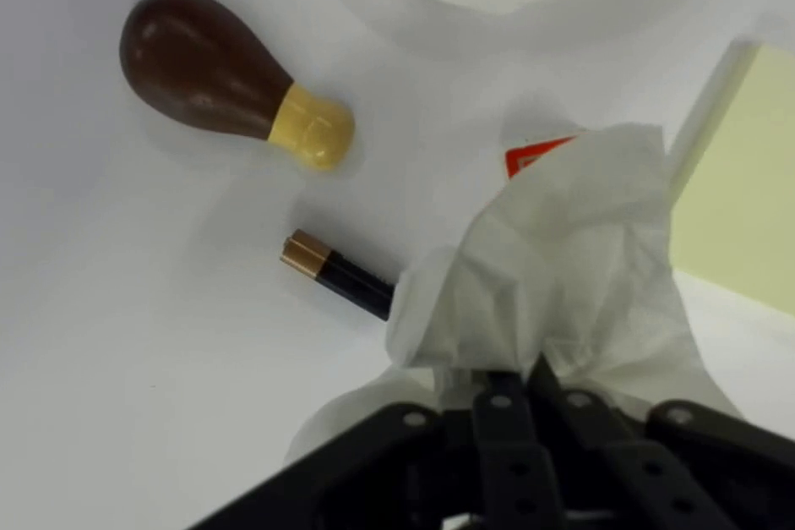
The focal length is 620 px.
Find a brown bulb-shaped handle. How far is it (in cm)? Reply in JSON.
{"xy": [210, 65], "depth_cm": 20.6}
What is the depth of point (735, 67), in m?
0.21
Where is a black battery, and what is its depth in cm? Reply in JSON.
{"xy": [351, 276], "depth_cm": 23.3}
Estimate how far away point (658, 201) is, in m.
0.15
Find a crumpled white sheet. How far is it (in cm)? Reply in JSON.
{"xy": [578, 273], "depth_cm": 14.9}
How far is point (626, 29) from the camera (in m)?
0.21
